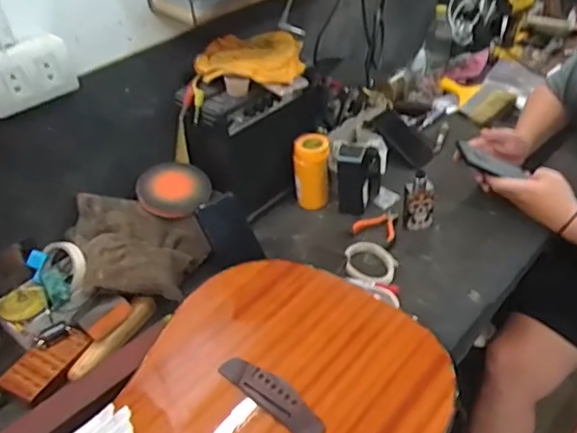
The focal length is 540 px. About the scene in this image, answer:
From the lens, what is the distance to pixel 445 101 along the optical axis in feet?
4.46

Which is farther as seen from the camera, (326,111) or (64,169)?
(326,111)

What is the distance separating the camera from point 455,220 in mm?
1019

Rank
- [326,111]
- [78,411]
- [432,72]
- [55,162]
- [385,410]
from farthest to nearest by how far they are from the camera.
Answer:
[432,72]
[326,111]
[55,162]
[78,411]
[385,410]

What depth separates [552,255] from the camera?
1.10 metres

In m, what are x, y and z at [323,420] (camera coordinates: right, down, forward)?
(0.039, 0.224, 0.593)

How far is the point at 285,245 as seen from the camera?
98.2cm

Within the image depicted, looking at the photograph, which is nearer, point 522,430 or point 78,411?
point 78,411

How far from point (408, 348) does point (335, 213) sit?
457 mm

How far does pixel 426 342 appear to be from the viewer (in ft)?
2.13

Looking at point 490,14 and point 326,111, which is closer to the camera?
point 326,111

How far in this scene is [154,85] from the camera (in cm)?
97.6

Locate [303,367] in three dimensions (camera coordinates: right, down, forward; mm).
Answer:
(19, 182, 652)

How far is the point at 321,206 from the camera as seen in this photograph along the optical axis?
1.08m

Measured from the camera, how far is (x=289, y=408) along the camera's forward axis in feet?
1.99

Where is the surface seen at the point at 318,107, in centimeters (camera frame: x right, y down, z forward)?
(6.5, -23.2, 114.9)

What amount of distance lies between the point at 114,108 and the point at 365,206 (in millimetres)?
500

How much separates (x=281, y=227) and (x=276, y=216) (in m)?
0.03

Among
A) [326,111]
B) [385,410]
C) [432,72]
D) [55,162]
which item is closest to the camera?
[385,410]

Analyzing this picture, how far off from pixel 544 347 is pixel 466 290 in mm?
329

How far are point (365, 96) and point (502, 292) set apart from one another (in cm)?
58.5

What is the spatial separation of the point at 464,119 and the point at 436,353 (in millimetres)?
879

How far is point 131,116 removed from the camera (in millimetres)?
978
